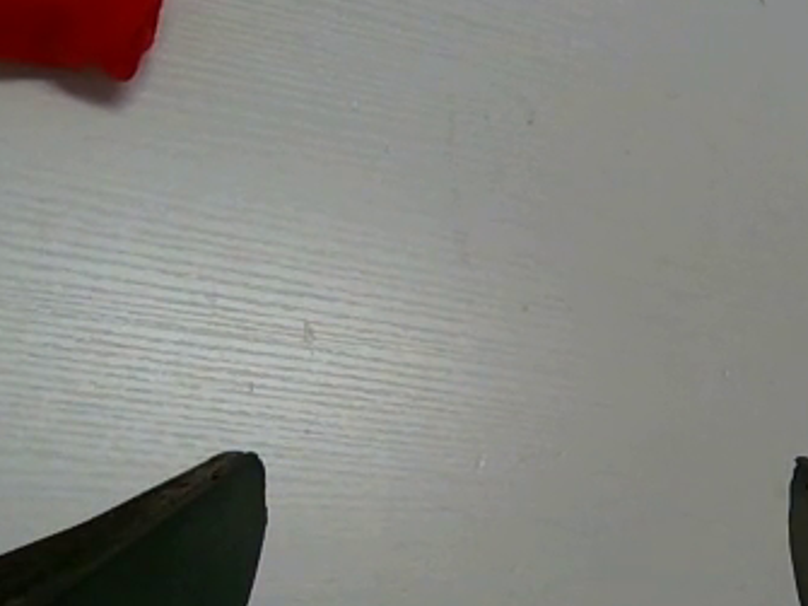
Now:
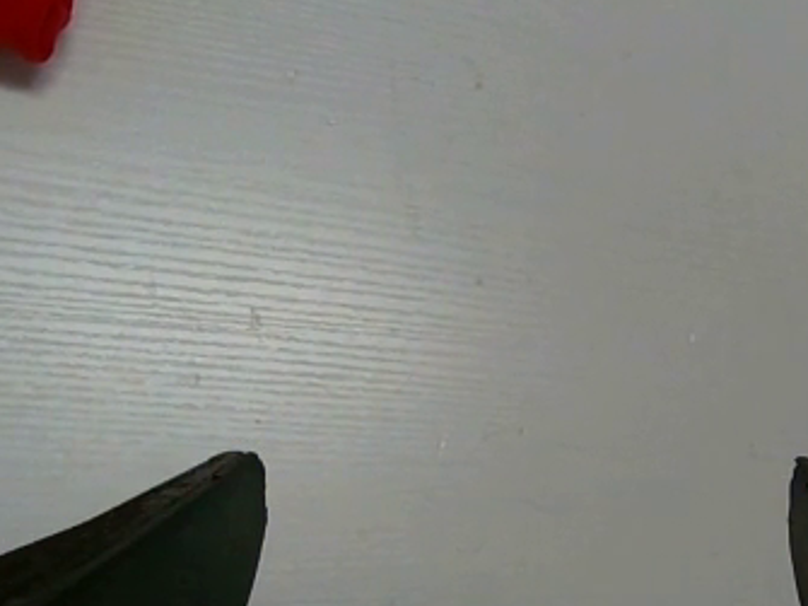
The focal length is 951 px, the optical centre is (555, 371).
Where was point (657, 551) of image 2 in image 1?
[687, 582]
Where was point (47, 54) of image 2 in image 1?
[130, 74]
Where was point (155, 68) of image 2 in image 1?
[227, 92]
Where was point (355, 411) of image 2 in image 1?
[399, 427]
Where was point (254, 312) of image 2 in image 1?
[308, 326]
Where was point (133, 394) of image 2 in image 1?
[189, 399]
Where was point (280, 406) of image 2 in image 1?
[328, 418]
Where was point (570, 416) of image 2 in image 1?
[606, 443]
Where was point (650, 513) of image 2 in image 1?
[681, 543]
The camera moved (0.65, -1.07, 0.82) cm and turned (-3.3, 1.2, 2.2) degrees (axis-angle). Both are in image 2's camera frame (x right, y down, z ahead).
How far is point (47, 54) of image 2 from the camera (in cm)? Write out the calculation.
Same point in image 1: (130, 74)
Lens distortion: small
With the camera's turn undone = (130, 74) rotated by (3.3, -1.2, -2.2) degrees = (85, 27)
Parallax in x = 85 − 47 = 38 px
Pixels from centre = 85 − 555 = -470 px
Depth = (focal length × move right − pixels from centre × move ahead) ÷ parallax = (951 × 0.65 − (-470) × 0.82) ÷ 38 = (618.15 − (-385.4)) ÷ 38 = 1003.55 ÷ 38 = 26.4 cm
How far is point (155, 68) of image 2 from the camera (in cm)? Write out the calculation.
Same point in image 1: (227, 92)
Lens distortion: small
With the camera's turn undone = (227, 92) rotated by (3.3, -1.2, -2.2) degrees = (186, 43)
Parallax in x = 186 − 155 = 31 px
Pixels from centre = 186 − 555 = -369 px
Depth = (focal length × move right − pixels from centre × move ahead) ÷ parallax = (951 × 0.65 − (-369) × 0.82) ÷ 31 = (618.15 − (-302.58)) ÷ 31 = 920.73 ÷ 31 = 29.7 cm
